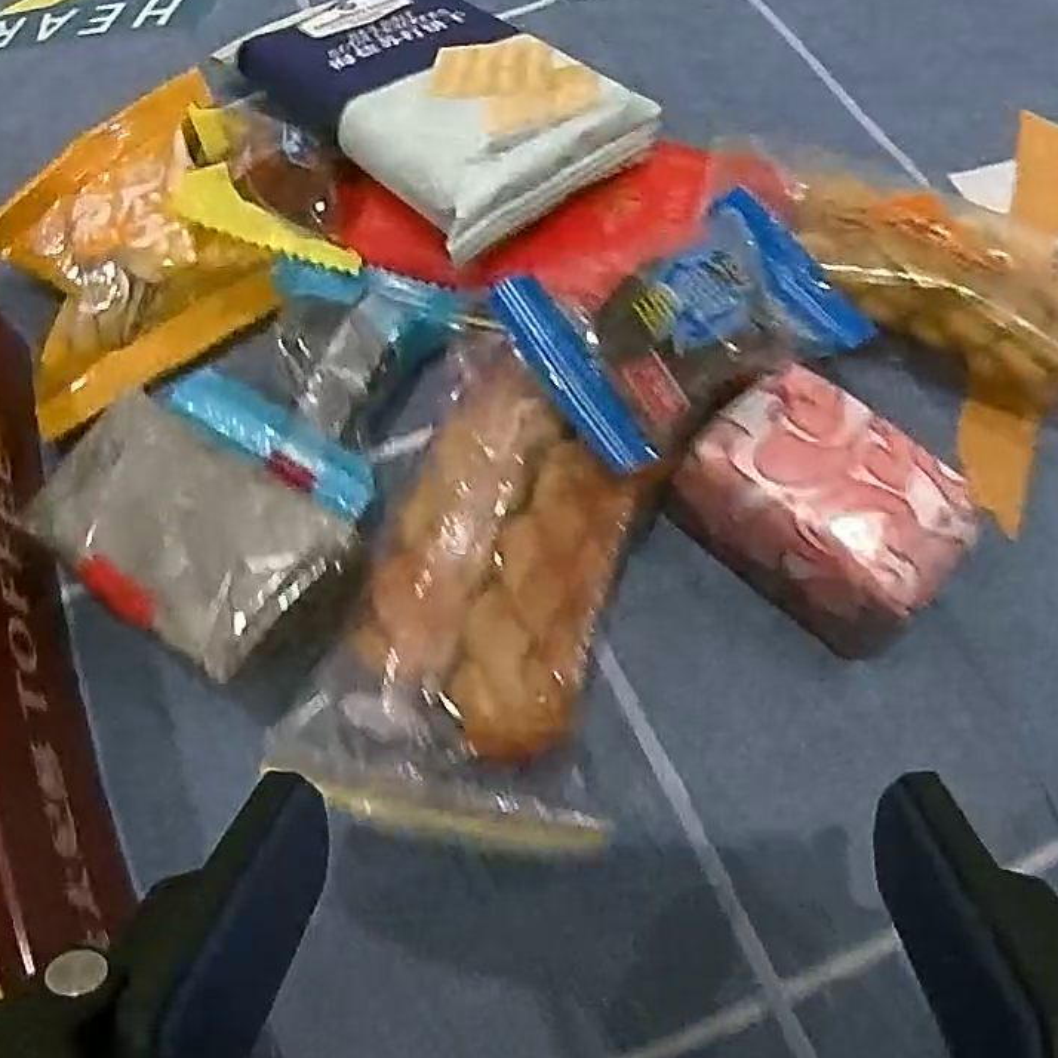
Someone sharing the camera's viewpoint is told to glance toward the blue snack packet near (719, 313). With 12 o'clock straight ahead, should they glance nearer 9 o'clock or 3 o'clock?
3 o'clock.
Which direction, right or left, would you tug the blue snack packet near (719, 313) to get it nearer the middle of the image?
Left.
